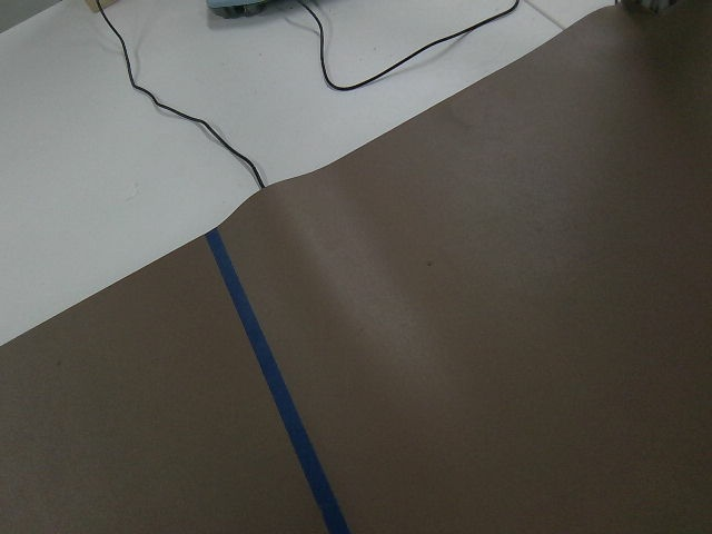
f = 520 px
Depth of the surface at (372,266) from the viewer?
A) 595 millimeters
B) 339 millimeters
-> B)
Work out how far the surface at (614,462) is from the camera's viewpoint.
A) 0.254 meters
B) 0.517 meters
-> A)
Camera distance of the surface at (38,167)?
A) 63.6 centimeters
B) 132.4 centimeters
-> A)
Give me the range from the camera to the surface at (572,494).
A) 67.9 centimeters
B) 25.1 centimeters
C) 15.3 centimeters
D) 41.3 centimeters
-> B)
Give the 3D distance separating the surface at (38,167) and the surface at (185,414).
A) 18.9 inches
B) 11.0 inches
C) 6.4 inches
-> A)
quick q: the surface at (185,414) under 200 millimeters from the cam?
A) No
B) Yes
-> A)
